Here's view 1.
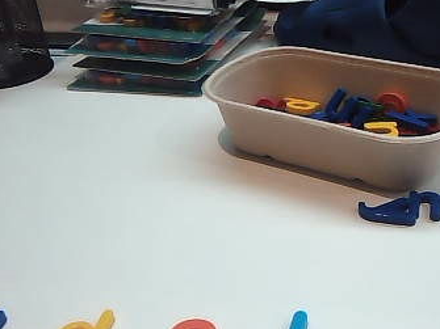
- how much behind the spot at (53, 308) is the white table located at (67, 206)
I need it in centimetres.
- 8.1 cm
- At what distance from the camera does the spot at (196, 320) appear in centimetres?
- 29.7 cm
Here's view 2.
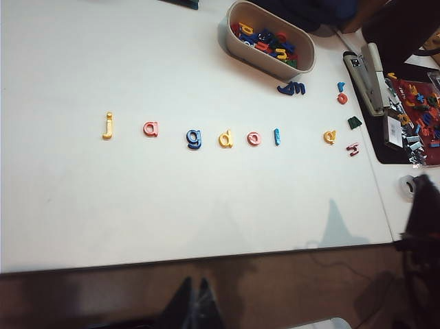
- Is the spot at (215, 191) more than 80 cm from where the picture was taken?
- No
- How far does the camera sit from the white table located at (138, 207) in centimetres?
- 43.0 cm
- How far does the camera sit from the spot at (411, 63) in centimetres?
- 83.7 cm
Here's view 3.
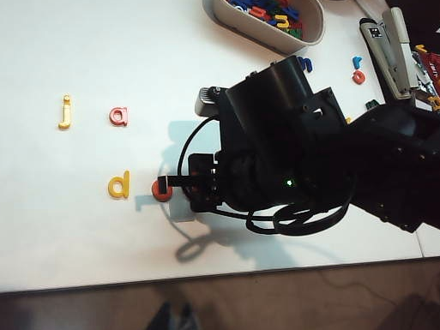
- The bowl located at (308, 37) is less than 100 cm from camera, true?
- Yes
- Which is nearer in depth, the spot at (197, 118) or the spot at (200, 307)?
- The spot at (197, 118)
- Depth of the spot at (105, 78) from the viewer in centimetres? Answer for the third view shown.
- 48.7 cm
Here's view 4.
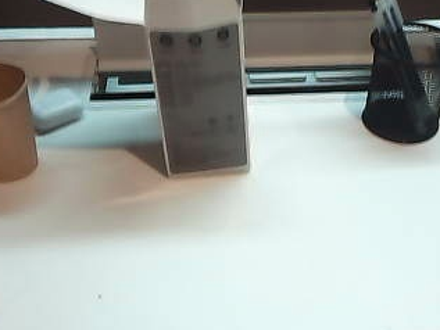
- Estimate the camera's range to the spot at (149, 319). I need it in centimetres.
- 48.9 cm
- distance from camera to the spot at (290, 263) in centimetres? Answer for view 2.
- 129.8 cm
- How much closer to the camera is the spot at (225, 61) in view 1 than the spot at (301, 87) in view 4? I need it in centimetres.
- 13.3 cm
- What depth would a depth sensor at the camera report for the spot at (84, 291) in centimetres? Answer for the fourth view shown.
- 51.2 cm
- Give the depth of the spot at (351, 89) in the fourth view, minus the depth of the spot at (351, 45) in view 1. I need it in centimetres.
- 19.7 cm
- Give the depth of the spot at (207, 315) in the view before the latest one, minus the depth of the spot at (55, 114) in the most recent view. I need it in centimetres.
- 49.5 cm
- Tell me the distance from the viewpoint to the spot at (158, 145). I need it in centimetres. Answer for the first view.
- 46.5 cm
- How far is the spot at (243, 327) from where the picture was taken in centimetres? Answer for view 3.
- 120.0 cm
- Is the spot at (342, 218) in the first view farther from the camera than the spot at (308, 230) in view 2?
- No
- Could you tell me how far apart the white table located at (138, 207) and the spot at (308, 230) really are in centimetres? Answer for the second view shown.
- 28.0 cm
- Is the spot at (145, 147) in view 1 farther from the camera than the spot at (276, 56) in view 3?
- No
